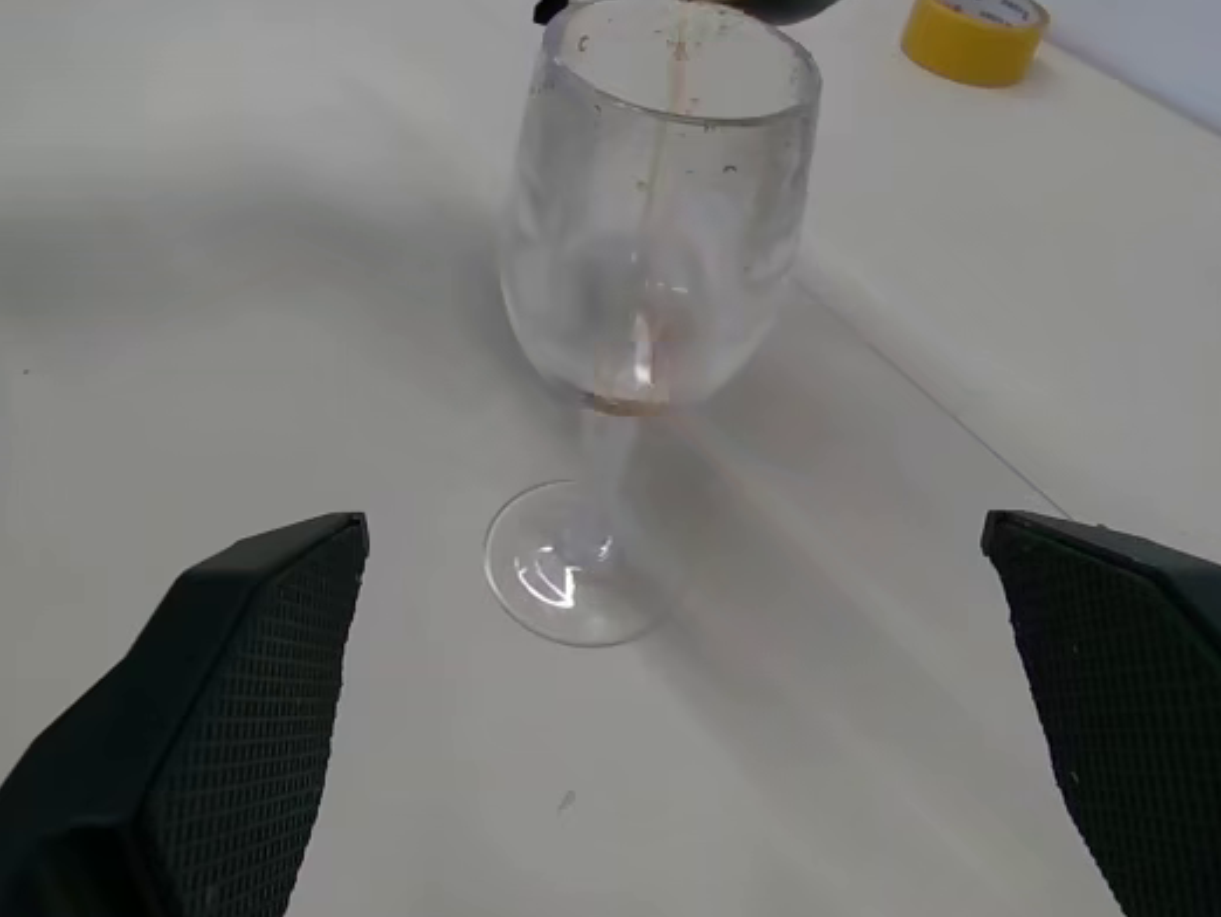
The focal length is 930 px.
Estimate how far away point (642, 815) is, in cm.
26.3
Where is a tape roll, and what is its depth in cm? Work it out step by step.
Location: (976, 31)
Edges: (913, 7), (1032, 55)
Span in the image = √((1032 - 913)² + (55 - 7)²) = 128 px
Real span ≈ 8.8 cm
Distance from the camera = focal length × real span / span in the image = 930 × 8.8 / 128 = 63.9 cm
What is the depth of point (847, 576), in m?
0.332
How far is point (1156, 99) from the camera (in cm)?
70.7
